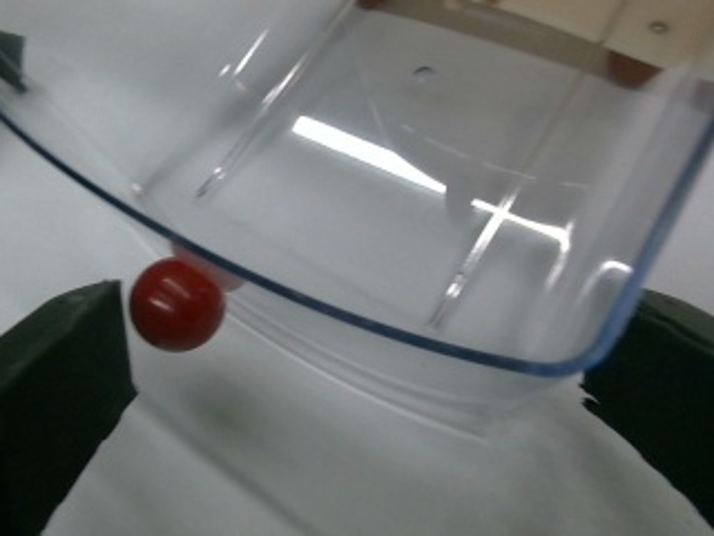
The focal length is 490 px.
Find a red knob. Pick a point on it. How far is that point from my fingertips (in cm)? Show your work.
Where the fingertips would meet: pixel (354, 295), depth: about 11.2 cm
Red knob: pixel (177, 304), depth: about 9.0 cm
Forward = object depth - fingertip depth = 9.0 - 11.2 = -2.2 cm
Right of the fingertips: about -3.5 cm
Down from the fingertips: about 0.0 cm
Total distance = sqrt(forward^2 + right^2 + down^2) = sqrt((-2.2)^2 + (-3.5)^2 + 0.0^2) = 4.1 cm
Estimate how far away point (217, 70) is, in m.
0.176
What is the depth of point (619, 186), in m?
0.131
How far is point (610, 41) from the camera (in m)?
0.138
